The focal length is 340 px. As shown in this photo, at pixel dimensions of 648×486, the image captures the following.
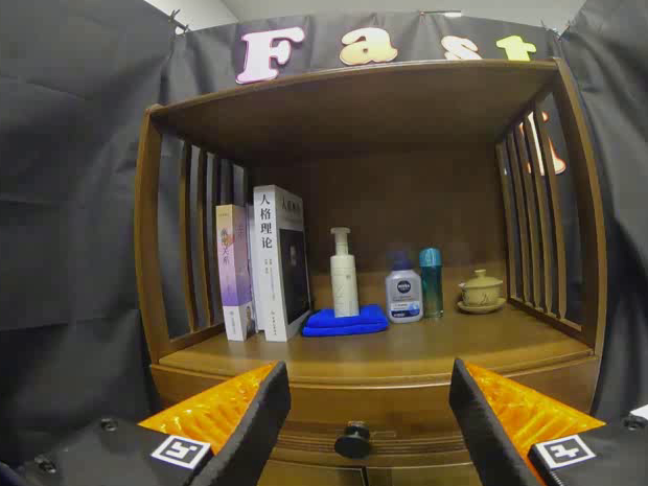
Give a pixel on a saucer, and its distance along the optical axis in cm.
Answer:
(481, 309), 53.8 cm

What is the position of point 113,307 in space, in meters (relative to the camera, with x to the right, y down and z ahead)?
(-0.614, 0.214, 0.835)

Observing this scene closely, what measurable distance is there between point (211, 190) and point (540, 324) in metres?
0.594

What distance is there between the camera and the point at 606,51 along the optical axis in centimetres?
87.4

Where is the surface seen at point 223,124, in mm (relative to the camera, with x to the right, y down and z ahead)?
(-161, -204, 485)

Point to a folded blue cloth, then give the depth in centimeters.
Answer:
(346, 322), 53.0 centimeters

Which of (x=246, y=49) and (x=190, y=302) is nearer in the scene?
(x=190, y=302)

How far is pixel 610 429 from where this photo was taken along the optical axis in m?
0.055

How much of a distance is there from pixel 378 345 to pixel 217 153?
0.479 m

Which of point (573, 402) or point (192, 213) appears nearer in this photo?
point (573, 402)

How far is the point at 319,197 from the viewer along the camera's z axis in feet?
2.339

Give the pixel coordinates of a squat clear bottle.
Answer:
[403, 291]

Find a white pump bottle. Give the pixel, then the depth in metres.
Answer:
[344, 274], 0.588 metres

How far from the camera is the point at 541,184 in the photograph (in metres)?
0.426

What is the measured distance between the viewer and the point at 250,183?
0.742 meters

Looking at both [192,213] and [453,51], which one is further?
[453,51]

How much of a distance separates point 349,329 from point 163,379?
29.5 cm

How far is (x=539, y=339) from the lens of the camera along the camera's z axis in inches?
14.17

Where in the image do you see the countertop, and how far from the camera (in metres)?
(390, 355), 0.407 metres

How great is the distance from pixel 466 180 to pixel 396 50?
51.77 inches

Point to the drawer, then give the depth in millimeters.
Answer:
[369,437], 321 millimeters

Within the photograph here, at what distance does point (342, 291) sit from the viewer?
1.928ft

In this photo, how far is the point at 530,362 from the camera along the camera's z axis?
0.300m
